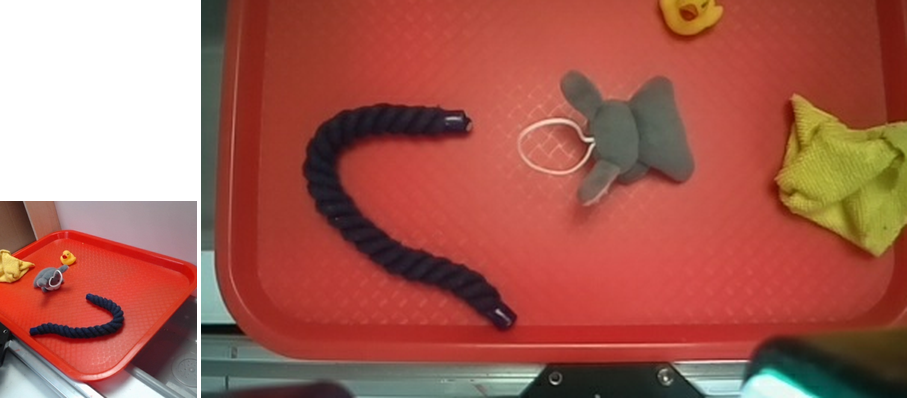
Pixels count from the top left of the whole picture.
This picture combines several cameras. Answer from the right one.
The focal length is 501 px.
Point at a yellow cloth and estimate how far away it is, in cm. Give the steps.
Position in the image: (859, 181)
Endpoints: (846, 242), (867, 129)
Apparent size = sqrt((867 - 846)^2 + (242 - 129)^2) = 115 px
Actual size ≈ 6.6 cm
Depth = focal length * actual size / apparent size = 501 * 6.6 / 115 = 28.8 cm
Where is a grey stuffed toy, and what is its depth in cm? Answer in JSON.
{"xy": [635, 137], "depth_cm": 27.1}
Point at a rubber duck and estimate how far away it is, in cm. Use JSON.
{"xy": [691, 9], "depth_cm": 28.6}
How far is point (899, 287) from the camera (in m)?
0.282
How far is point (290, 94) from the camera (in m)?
0.284
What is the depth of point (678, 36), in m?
0.292
